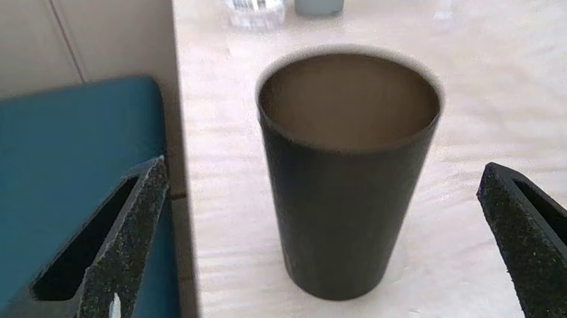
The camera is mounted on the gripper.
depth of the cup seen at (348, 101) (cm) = 21.3
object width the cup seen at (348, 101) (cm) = 6.6
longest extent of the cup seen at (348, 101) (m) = 0.120
